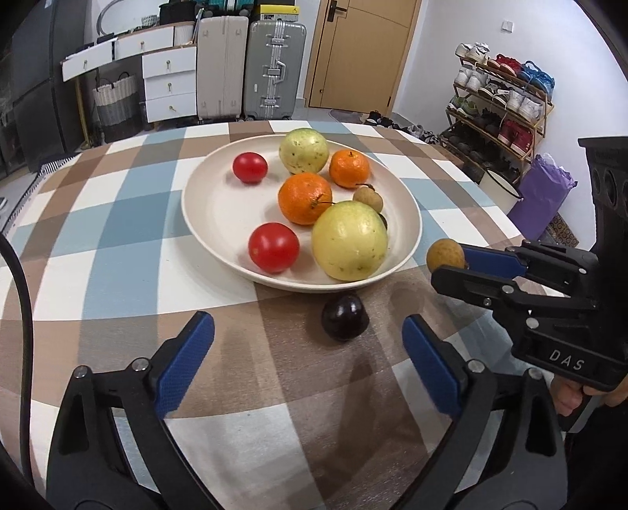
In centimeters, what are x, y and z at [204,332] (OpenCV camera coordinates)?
(-4.4, 3.7, 9.3)

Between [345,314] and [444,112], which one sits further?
[444,112]

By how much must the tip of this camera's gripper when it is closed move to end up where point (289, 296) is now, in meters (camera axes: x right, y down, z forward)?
(-0.011, -0.003, 0.020)

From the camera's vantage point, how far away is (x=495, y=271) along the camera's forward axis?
12.7 centimetres

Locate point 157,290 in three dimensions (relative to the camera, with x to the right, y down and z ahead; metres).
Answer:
(-0.098, 0.029, 0.134)

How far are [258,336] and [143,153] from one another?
27.8cm

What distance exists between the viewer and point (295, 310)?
0.144 metres

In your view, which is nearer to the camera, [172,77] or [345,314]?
[345,314]

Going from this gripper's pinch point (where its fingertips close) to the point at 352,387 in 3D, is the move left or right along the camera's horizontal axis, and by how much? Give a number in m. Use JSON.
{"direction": "right", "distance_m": 0.025}

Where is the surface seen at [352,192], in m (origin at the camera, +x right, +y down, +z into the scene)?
(0.045, -0.053, 0.233)

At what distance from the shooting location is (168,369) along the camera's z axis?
61 mm

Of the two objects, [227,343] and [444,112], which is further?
[444,112]

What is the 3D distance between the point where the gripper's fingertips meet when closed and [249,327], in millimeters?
36

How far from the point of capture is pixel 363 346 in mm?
134

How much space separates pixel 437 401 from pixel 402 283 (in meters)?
0.115

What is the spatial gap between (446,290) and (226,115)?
5.260 feet

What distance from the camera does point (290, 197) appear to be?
0.549 ft

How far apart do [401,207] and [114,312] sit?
24.7 cm

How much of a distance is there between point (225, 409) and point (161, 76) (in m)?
1.621

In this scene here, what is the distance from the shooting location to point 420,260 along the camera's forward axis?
0.190 metres

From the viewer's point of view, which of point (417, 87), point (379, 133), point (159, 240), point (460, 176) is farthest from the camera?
point (417, 87)

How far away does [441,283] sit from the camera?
0.418 feet

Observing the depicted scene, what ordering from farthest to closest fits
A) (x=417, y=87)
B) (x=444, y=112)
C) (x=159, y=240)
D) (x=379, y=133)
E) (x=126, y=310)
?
(x=417, y=87) > (x=444, y=112) > (x=379, y=133) > (x=159, y=240) > (x=126, y=310)

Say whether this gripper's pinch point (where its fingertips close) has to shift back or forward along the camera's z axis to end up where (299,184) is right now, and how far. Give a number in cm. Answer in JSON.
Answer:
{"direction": "forward", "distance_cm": 3.8}

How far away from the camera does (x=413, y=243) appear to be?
16.5 centimetres

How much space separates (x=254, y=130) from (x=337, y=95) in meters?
1.971

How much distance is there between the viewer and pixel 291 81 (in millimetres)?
1250
